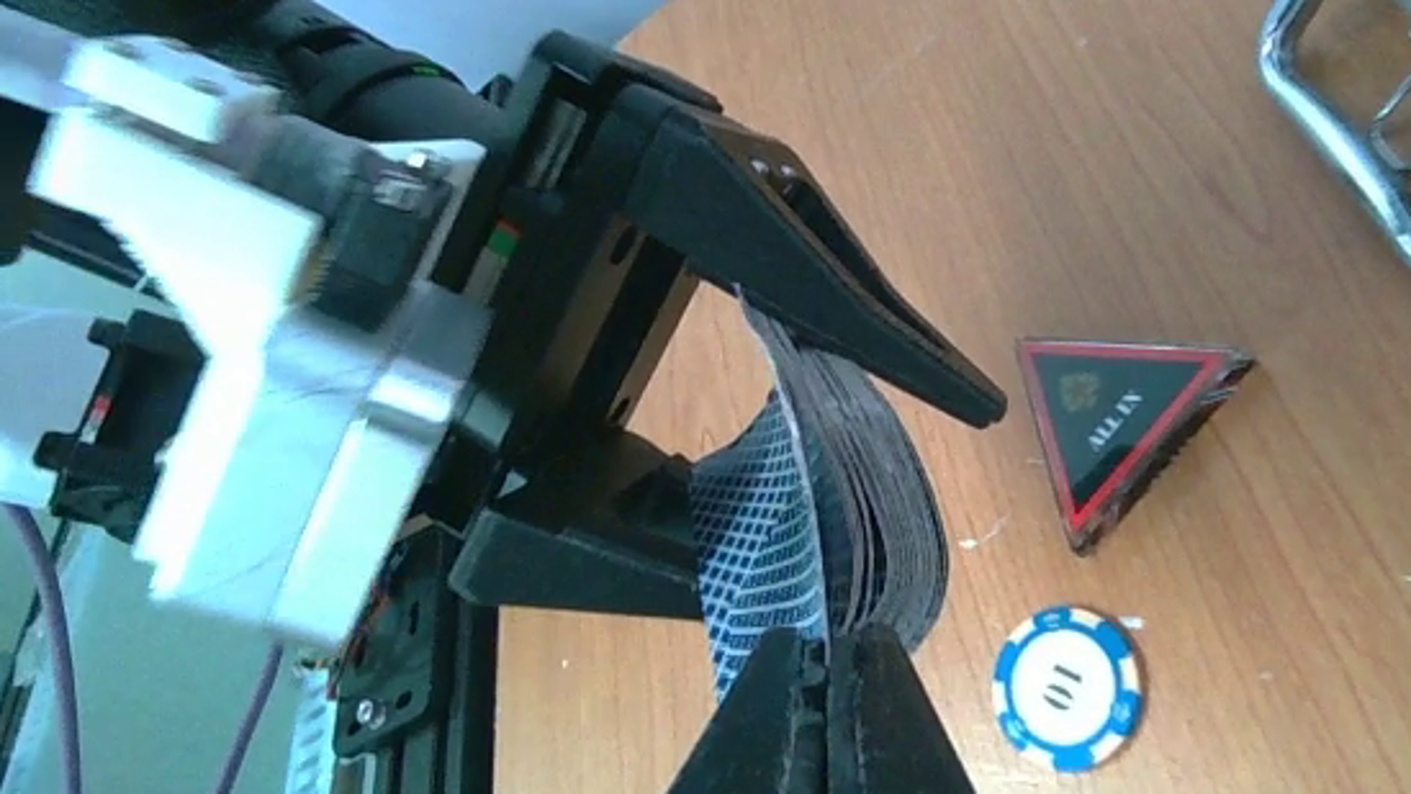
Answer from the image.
the blue-white chip grip opening: 1.5 inches
viewer distance to the blue-white chip: 10.0 inches
